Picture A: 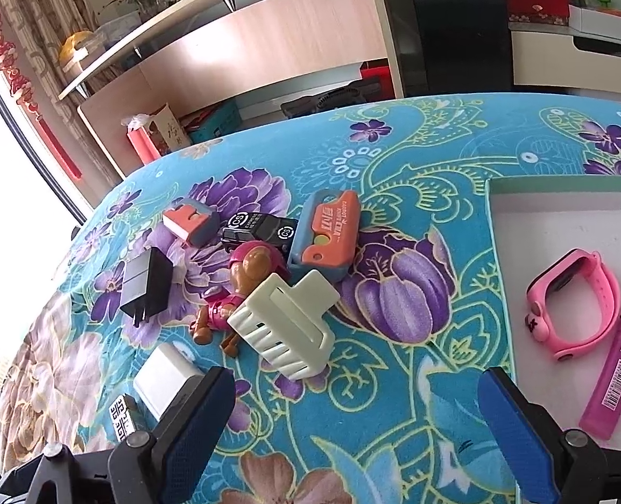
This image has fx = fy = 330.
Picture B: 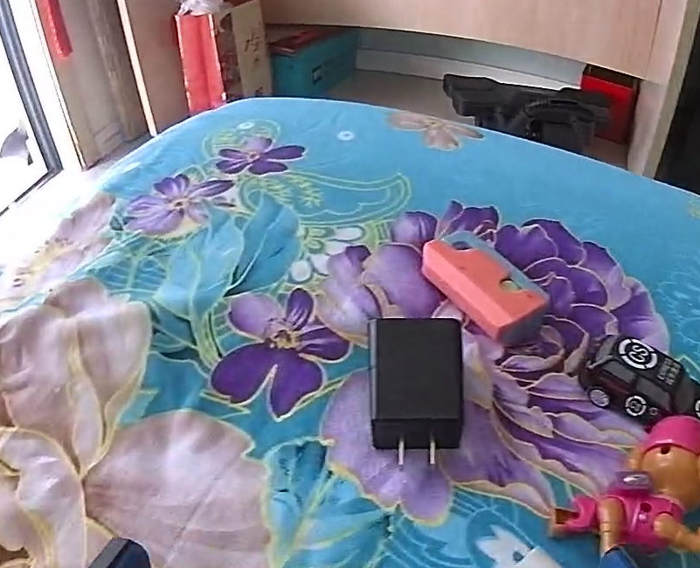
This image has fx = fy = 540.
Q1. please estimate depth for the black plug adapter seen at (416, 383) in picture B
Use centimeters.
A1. ~21.3 centimetres

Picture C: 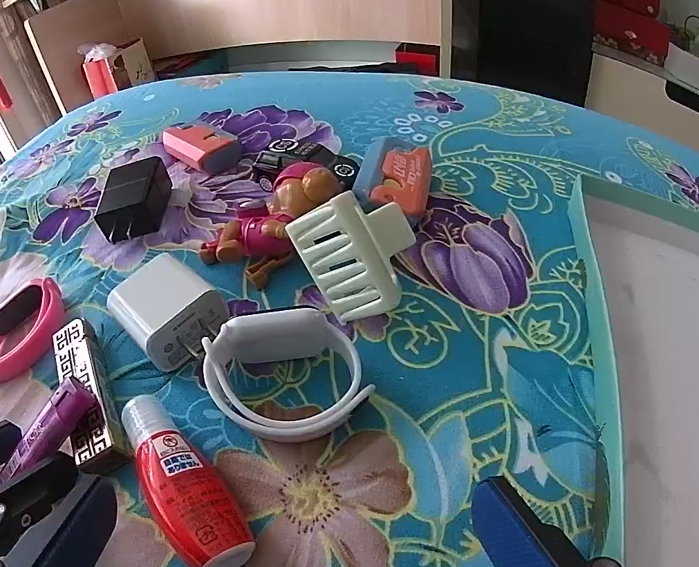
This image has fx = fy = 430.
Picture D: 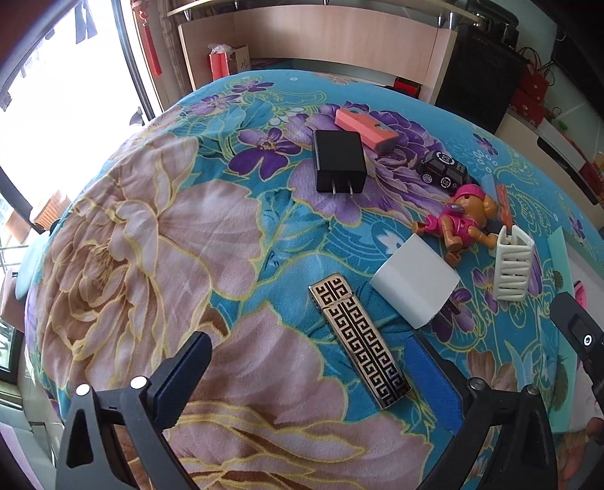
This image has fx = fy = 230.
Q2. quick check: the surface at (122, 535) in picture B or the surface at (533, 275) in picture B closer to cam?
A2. the surface at (122, 535) in picture B

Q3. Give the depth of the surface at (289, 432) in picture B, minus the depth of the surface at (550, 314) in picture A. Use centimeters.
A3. 8.6 centimetres

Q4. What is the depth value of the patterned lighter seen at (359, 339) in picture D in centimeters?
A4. ~11.4 centimetres

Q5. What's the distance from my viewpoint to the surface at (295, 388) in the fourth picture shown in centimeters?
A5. ~11.4 centimetres

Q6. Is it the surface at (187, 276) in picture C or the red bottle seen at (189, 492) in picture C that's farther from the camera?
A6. the surface at (187, 276) in picture C

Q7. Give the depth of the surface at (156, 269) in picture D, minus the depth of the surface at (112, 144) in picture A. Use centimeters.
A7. -108.2 centimetres

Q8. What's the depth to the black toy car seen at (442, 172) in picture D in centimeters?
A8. ~17.3 centimetres

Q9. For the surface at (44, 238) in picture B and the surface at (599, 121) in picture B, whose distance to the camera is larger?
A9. the surface at (599, 121) in picture B

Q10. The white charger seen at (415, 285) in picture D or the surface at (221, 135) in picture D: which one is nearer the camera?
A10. the white charger seen at (415, 285) in picture D

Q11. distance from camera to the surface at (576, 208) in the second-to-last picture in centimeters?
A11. ~21.3 centimetres

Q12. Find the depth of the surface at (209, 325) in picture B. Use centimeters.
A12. ~26.1 centimetres

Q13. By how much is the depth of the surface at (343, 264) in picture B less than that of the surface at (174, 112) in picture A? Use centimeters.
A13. 123.0 centimetres

